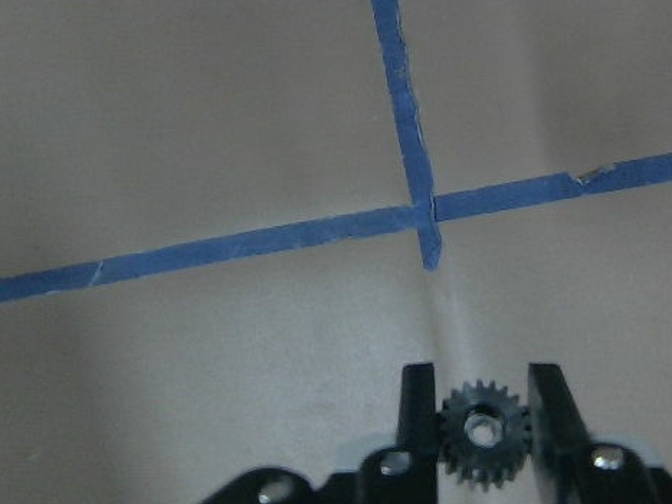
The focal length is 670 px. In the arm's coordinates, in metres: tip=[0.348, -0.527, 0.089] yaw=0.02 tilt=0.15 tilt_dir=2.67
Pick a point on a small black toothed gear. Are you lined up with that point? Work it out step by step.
Small black toothed gear: pixel (478, 409)
Going straight down, the gripper lands at: (480, 406)
Gap right in the picture ≈ 0.000 m
Gap up in the picture ≈ 0.002 m
Picture right, in the arm's axes = (cos(yaw), sin(yaw)) = (cos(0.02), sin(0.02)) = (1.000, 0.020)
Picture up, in the arm's axes = (-sin(yaw), cos(yaw)) = (-0.020, 1.000)
Move = gap right × picture right + gap up × picture up = 0.000 × (1.000, 0.020) + 0.002 × (-0.020, 1.000) = (0.000, 0.002) m
Goal = tip + move = (0.348, -0.527) + (0.000, 0.002) = (0.348, -0.525) m
Distance to move = √(0.000² + 0.002²) = 0.002 m
Lined up (within 0.02 m)? 0.002 < 0.02, so yes
